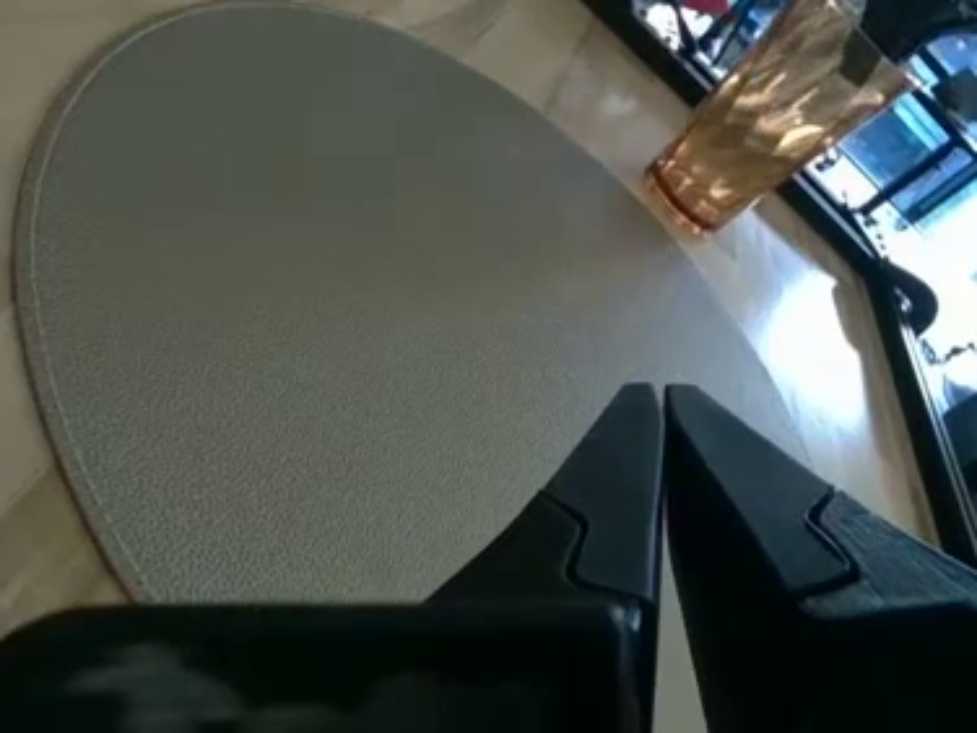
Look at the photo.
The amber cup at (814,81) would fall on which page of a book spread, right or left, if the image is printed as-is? right
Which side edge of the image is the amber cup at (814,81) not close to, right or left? left
